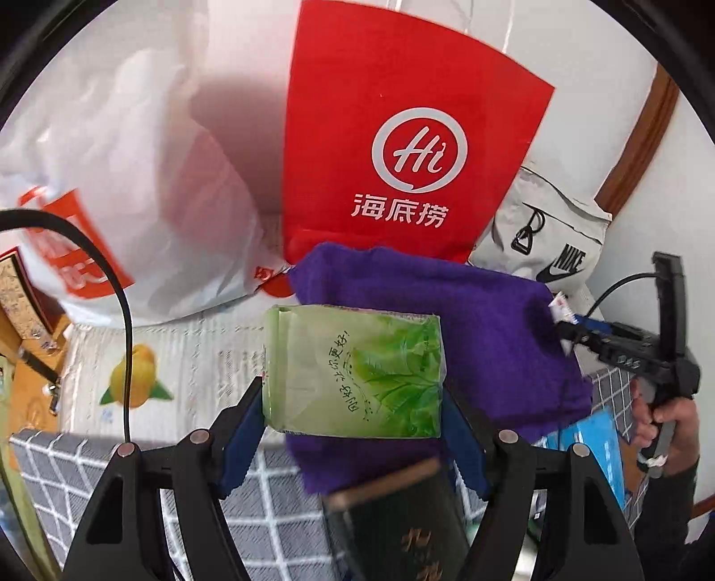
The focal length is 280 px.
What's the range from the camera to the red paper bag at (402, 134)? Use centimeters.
about 18.6 centimetres
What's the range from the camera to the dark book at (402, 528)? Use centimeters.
about 12.6 centimetres
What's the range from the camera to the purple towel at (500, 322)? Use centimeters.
about 31.5 centimetres
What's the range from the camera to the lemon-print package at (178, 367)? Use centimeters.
about 21.2 centimetres
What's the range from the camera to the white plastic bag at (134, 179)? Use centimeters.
about 9.7 centimetres
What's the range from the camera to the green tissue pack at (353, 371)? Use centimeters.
about 10.1 centimetres
